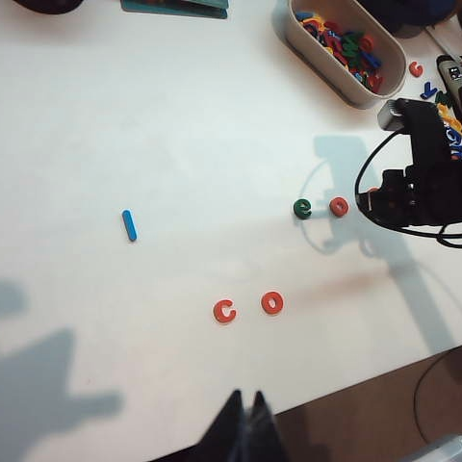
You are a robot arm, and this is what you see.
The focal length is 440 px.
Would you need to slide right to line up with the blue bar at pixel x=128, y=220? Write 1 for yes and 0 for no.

0

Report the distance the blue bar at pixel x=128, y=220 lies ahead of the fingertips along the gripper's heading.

Estimated 12.7 inches.

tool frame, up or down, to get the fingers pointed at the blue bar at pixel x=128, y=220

Go down.

